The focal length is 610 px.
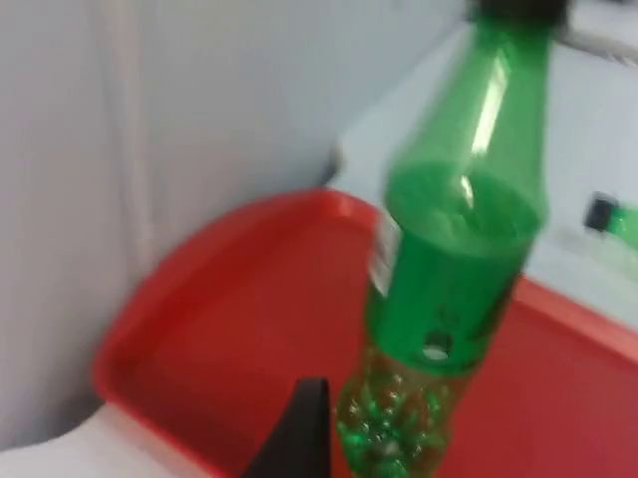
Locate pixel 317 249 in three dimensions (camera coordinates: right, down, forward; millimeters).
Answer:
(-4, 0, 456)

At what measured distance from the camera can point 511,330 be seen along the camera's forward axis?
0.421 metres

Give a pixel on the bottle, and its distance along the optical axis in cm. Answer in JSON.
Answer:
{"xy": [449, 258], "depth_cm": 20.8}

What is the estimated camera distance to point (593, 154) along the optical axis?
2.118 ft

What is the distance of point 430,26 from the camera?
75.2cm

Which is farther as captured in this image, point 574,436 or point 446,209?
point 574,436

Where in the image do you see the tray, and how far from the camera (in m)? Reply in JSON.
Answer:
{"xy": [199, 329], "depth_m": 0.379}

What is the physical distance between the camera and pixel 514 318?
0.430 metres

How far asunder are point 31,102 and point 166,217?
13.3 centimetres

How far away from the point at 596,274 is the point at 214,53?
336mm

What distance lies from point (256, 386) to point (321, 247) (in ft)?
0.454

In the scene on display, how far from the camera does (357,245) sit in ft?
1.532

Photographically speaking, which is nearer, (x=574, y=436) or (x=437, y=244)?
(x=437, y=244)

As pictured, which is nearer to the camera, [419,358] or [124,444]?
[419,358]

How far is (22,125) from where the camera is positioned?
0.808ft

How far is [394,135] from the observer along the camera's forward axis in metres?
0.617

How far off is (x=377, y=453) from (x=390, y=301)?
0.318 feet

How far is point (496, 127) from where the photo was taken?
199 millimetres

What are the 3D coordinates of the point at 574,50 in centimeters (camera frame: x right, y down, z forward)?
(37.0, -29.4, 90.7)
